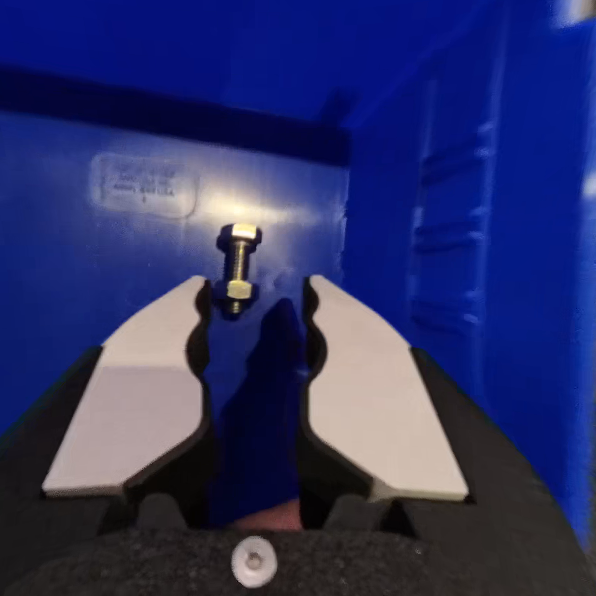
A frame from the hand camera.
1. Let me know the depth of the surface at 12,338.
13.4 cm
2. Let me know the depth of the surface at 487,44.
11.2 cm
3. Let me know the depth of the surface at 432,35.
12.5 cm
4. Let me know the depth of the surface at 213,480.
15.8 cm
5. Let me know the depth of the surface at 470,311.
10.9 cm
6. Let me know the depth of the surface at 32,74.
13.8 cm
